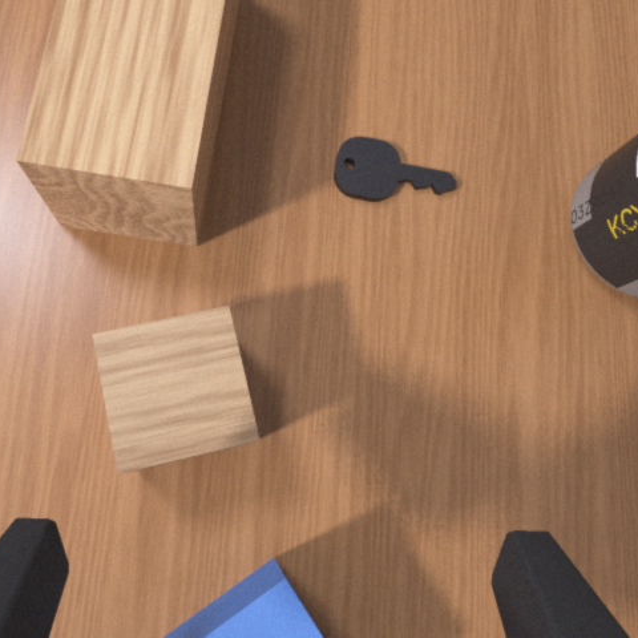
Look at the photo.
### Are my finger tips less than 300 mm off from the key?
Yes.

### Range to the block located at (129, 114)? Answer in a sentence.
The distance between the lens and the block located at (129, 114) is 159 mm.

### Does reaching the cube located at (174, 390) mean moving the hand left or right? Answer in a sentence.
For alignment with the cube located at (174, 390), the direction of travel is left.

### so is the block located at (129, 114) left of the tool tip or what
Yes.

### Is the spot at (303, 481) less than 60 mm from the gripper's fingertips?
No.

